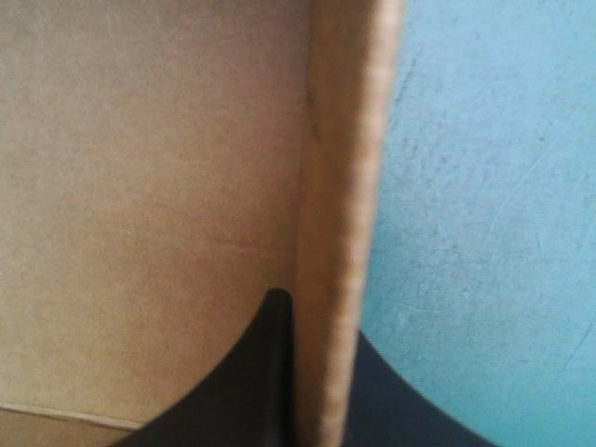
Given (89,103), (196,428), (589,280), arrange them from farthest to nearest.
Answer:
(589,280), (89,103), (196,428)

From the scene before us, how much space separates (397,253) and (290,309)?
6.22 inches

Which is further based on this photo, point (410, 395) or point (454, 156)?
point (454, 156)

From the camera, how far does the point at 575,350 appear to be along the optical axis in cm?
24.8

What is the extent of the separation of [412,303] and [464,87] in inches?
4.77

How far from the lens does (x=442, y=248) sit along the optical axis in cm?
25.3

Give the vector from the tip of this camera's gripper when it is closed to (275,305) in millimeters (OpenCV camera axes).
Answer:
(-6, -8, -16)

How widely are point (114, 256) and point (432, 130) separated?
0.569 ft

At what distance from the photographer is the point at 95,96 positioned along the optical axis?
0.157 metres

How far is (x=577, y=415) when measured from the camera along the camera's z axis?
0.816 feet

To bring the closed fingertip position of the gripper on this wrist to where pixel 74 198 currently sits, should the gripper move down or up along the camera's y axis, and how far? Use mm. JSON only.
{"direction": "up", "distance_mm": 33}

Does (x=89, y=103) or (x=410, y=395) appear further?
(x=89, y=103)

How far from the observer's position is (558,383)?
0.248 meters

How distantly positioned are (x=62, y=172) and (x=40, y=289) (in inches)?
1.77

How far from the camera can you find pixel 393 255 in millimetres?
254

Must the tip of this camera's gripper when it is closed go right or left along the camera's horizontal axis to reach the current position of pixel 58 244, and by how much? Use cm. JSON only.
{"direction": "left", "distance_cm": 8.8}

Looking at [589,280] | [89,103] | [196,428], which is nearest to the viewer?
[196,428]

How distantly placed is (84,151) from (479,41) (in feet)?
0.675

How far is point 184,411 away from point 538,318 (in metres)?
0.235

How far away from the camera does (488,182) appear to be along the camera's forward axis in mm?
251

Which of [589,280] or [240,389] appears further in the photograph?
[589,280]

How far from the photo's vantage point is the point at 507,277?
0.821ft

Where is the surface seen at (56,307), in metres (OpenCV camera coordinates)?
(-0.090, 0.040, 0.173)

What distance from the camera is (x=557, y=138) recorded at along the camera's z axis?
250 millimetres

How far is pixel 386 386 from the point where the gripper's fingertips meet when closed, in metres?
0.048

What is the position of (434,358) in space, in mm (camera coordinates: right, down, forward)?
(75, 85, 253)

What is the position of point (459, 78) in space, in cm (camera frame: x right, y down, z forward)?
(8.8, -6.7, 25.1)
